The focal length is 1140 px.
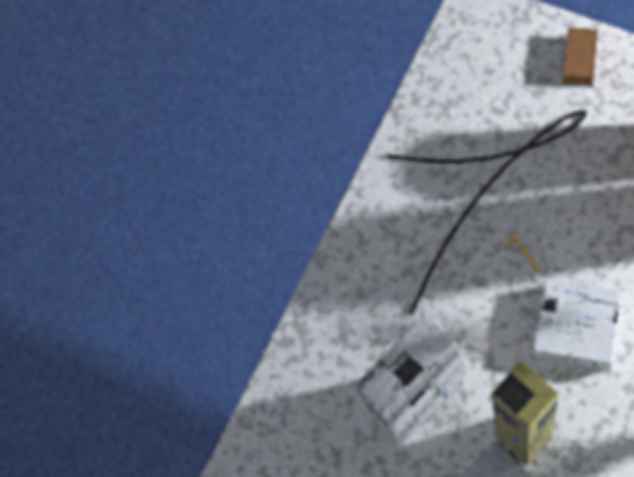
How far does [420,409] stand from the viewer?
109.3 centimetres

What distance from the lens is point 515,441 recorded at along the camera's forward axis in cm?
105.4

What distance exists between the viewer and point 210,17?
249.1cm

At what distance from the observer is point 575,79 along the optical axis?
4.073 ft

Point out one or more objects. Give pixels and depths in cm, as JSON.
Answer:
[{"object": "box", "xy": [579, 56], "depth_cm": 124.2}]

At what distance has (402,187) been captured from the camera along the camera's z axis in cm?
124.7

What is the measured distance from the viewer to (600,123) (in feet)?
4.052

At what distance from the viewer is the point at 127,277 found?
7.570 feet
